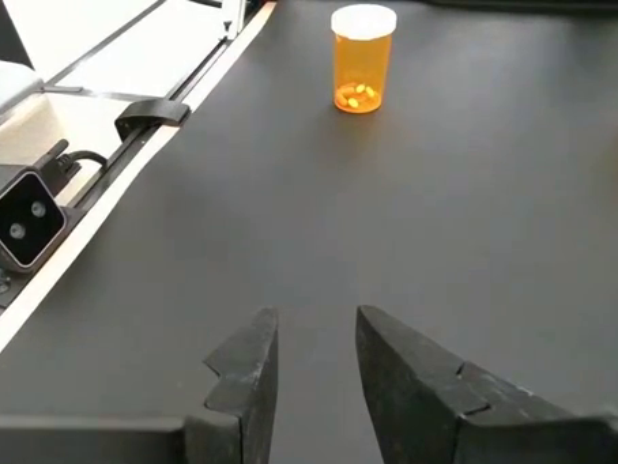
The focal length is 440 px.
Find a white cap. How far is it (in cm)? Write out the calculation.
Position in the image: (364, 21)
Edges: (331, 22), (395, 22)
Apparent size = 395 - 331 = 64 px
Real size ≈ 4.5 cm
Distance = focal length · real size / apparent size = 440 · 4.5 / 64 = 30.9 cm
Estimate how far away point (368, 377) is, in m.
0.095
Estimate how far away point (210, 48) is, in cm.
44.7
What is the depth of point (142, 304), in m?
0.237
